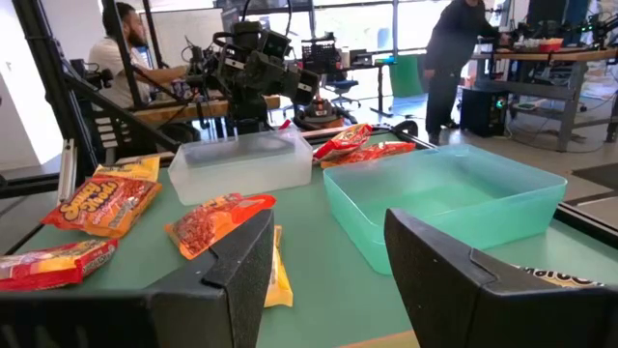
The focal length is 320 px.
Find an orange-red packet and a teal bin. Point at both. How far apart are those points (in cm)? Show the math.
Orange-red packet: pixel (203, 227), depth ≈ 36.5 cm
Teal bin: pixel (451, 178), depth ≈ 49.5 cm
Offset across the image ≈ 35.4 cm
Depth offset = 49.5 − 36.5 = 13.0 cm
Total distance = √(offset across the image² + depth offset²) = √(35.4² + 13.0²) = 37.7 cm
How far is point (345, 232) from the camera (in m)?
0.382
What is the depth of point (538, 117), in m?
3.225
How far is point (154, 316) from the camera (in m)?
0.034
